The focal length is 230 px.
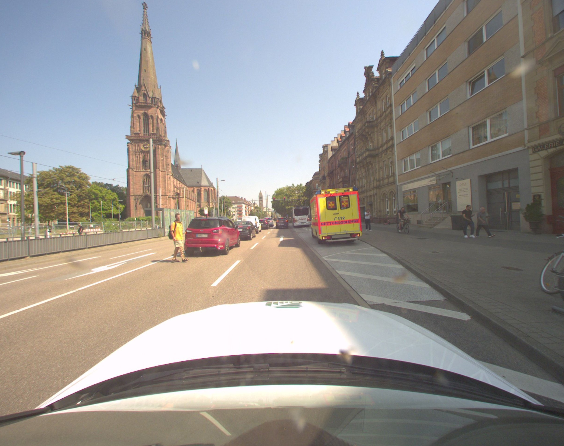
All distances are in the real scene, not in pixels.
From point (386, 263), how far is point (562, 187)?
11.6m

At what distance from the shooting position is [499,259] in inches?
238

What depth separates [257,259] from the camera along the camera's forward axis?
8.18m

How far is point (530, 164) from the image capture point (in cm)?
1160

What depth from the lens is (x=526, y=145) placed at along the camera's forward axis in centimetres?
1160

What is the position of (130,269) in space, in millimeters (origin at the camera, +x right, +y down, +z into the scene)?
(-4643, 1409, 6916)

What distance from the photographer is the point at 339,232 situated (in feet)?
36.3

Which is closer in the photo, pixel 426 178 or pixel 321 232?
pixel 321 232

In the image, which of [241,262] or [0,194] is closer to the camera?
[241,262]

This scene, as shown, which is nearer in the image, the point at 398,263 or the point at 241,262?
the point at 398,263

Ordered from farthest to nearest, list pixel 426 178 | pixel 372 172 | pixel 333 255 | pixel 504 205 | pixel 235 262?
pixel 372 172
pixel 426 178
pixel 504 205
pixel 333 255
pixel 235 262

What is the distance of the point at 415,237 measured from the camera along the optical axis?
13.0 meters

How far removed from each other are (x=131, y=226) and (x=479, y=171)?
76.0 m

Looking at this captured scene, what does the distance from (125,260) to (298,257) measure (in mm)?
6807

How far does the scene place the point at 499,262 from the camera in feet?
19.1

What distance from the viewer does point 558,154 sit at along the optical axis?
11534mm

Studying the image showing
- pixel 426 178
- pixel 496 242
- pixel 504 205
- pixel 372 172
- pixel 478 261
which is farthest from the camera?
pixel 372 172

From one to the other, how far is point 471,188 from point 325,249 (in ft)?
42.1

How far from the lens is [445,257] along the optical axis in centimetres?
646

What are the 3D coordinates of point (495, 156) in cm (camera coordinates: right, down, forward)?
(1301, -399, 1365)

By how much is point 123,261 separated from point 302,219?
25.6m

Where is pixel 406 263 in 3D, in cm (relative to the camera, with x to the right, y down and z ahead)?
(322, 102, 588)

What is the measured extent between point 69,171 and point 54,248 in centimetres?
7387
